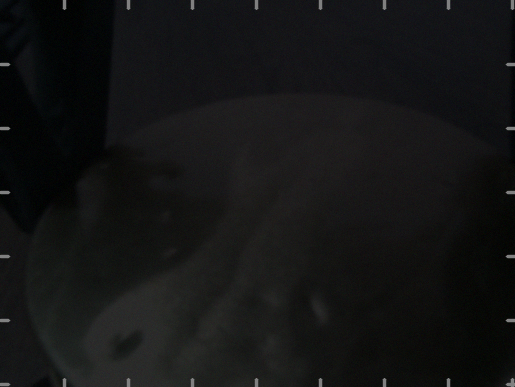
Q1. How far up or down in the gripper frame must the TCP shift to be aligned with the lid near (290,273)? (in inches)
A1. 1.7 inches up.

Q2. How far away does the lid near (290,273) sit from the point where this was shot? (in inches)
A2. 2.0 inches.

